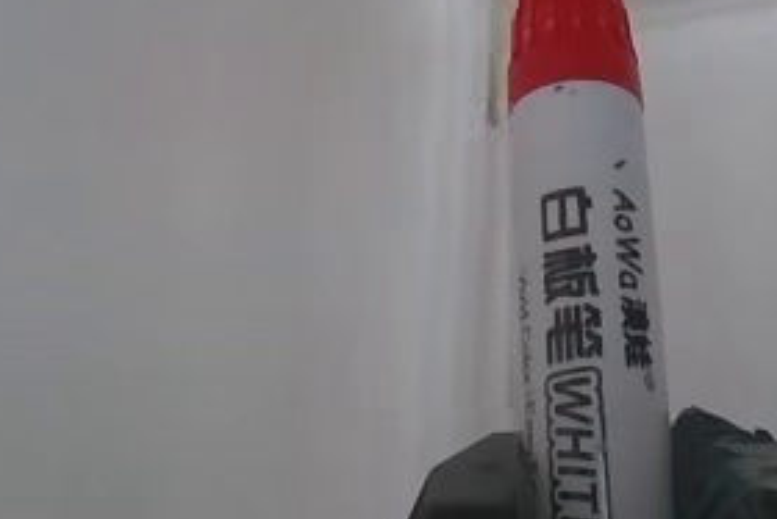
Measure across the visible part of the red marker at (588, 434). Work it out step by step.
Actual span ≈ 1.2 cm
Edges: (525, 438), (667, 431)
Apparent span = √((667 - 525)² + (438 - 431)²) = 142 px
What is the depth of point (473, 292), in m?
0.14
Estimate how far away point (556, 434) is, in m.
0.09
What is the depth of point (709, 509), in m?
0.08
